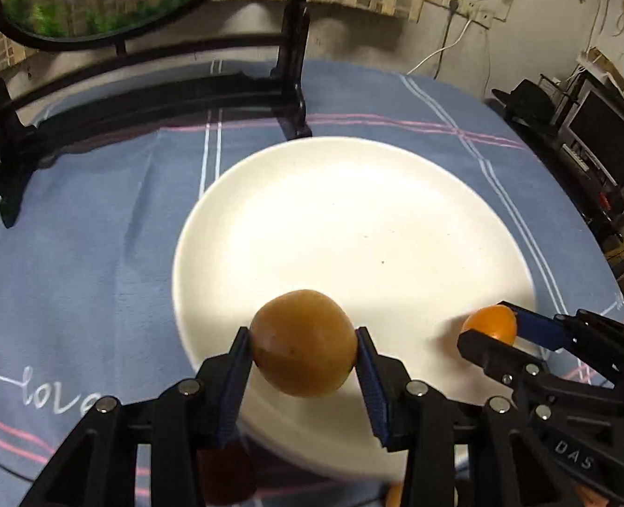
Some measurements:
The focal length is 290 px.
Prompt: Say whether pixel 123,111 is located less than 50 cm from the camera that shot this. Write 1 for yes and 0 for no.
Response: 1

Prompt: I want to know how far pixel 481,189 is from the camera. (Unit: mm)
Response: It's about 271 mm away.

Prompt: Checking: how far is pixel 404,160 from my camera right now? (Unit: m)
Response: Maybe 0.242 m.

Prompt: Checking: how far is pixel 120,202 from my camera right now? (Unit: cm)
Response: Depth: 19.7 cm.

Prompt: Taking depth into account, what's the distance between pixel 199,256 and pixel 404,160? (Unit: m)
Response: The distance is about 0.192 m.

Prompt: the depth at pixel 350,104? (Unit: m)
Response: Roughly 0.327 m from the viewpoint.

